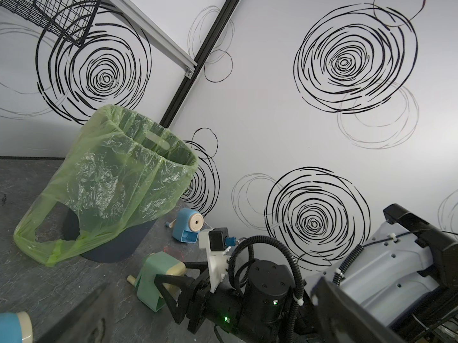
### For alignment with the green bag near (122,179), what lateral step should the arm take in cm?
left by 13.9 cm

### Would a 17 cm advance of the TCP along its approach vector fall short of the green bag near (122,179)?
yes

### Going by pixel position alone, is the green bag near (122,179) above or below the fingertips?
above

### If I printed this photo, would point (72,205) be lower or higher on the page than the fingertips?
higher

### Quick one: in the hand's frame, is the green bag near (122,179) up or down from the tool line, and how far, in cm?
down by 6.9 cm

